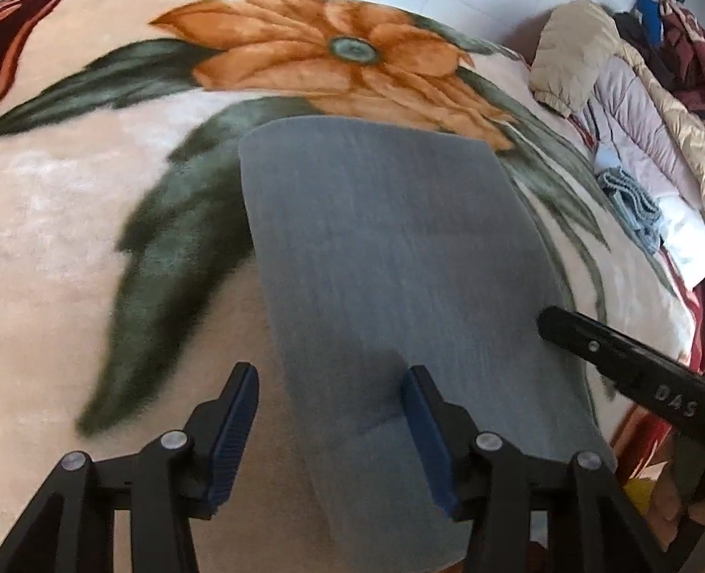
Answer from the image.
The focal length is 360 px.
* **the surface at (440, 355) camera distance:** 154 mm
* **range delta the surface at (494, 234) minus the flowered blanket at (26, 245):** 70 mm
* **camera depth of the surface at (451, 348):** 157 mm
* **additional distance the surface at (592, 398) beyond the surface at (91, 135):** 45 mm
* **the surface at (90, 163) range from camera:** 164 mm
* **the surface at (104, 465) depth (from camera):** 63 mm
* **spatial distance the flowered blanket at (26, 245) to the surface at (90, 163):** 69 mm
